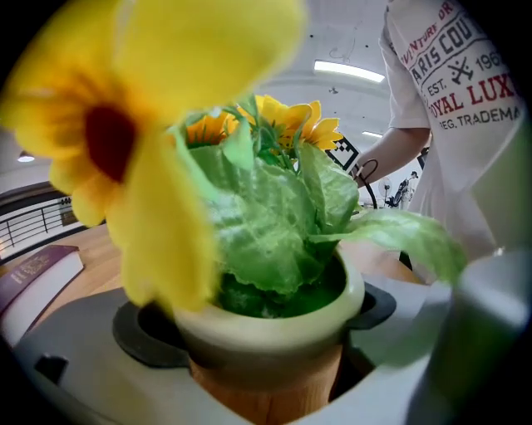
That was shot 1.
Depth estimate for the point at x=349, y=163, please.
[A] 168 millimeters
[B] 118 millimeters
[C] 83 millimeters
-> [A]
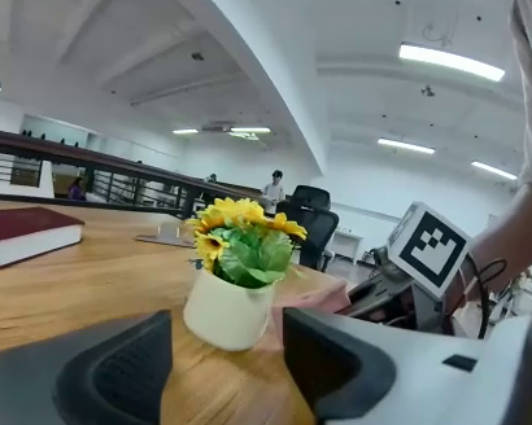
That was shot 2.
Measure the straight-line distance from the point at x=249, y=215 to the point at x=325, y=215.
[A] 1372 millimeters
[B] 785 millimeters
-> [A]
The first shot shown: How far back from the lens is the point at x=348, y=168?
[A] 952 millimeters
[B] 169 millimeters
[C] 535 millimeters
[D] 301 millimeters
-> [B]
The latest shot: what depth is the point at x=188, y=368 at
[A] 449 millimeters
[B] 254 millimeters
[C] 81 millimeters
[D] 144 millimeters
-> [D]
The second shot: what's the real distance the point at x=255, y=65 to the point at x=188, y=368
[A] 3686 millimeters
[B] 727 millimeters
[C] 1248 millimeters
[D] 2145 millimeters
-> [D]
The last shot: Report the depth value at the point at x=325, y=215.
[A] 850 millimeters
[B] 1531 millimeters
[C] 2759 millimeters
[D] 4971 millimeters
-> [B]
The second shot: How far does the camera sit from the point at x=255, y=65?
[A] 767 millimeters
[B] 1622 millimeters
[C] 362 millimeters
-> [B]
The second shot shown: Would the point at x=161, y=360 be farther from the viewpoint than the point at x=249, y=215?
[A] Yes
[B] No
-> [B]
